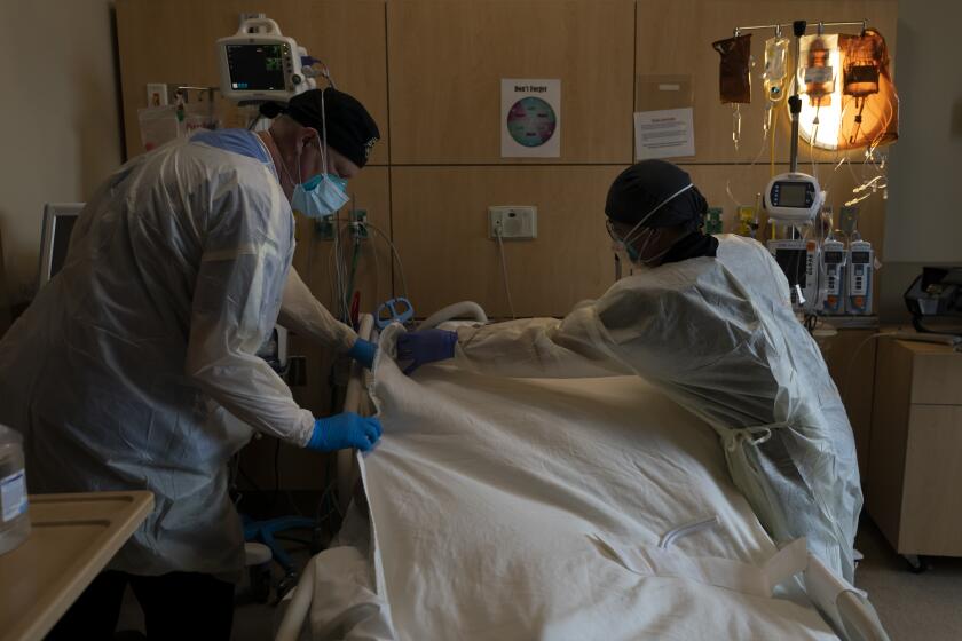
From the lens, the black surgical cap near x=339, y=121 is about 2.158 meters away.
